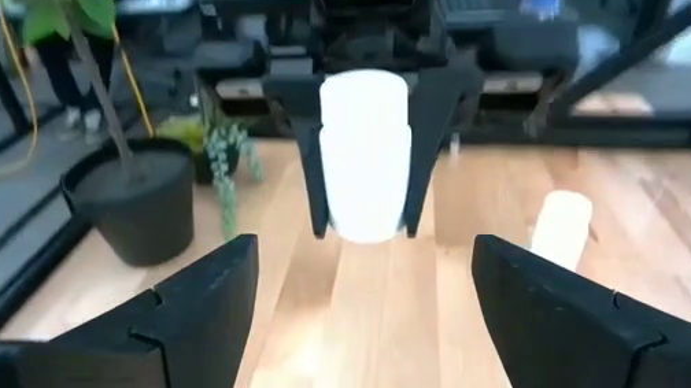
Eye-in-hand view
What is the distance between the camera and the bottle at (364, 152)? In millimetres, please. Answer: Approximately 176 mm.
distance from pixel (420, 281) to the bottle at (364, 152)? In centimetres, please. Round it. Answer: Straight line: 26 cm.
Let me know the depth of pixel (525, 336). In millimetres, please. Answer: It's 86 mm away.
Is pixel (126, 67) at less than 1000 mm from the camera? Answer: No.
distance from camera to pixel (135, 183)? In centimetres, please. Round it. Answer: Maybe 40 cm.
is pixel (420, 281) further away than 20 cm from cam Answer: Yes.
